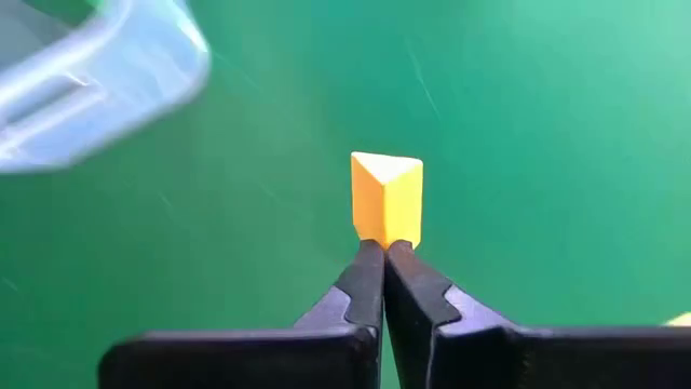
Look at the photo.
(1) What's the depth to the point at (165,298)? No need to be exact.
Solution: ~8 in
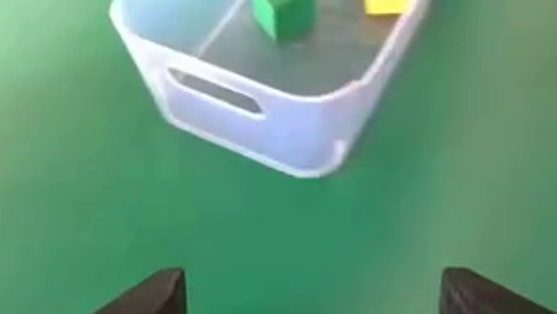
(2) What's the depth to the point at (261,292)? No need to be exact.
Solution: ~12 in
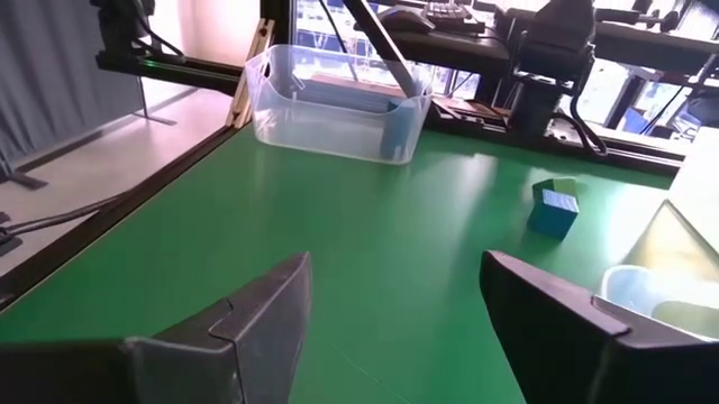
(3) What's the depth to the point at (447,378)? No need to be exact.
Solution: ~8 in
